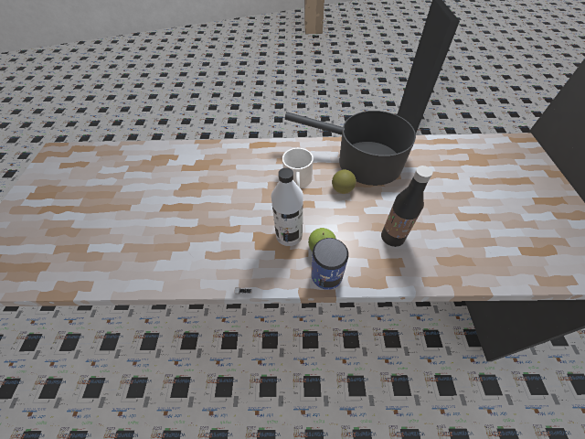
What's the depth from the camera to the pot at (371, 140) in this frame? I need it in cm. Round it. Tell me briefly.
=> About 95 centimetres.
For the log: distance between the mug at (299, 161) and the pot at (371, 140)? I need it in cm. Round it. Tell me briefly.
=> Around 26 centimetres, point to point.
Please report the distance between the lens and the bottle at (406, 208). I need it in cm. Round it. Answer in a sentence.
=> The bottle at (406, 208) sits about 61 centimetres away.
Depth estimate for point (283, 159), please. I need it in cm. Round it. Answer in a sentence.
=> That's 82 centimetres.
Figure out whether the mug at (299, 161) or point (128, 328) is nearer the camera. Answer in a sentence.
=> Pretty sure it's the mug at (299, 161).
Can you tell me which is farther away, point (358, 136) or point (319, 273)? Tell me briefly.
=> Probably point (358, 136).
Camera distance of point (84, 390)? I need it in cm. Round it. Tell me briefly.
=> Roughly 118 centimetres from the viewpoint.
